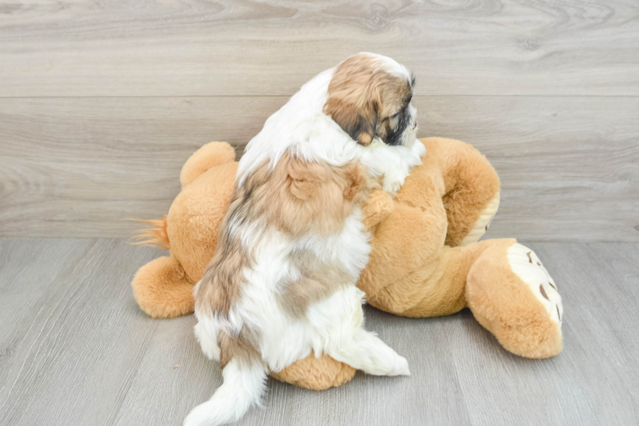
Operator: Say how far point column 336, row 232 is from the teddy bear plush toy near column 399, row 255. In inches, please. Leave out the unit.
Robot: 3.4
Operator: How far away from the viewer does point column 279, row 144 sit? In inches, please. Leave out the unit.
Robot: 24.0
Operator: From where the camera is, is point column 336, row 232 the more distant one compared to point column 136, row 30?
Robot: No.
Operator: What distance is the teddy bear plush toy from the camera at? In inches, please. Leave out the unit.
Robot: 25.5
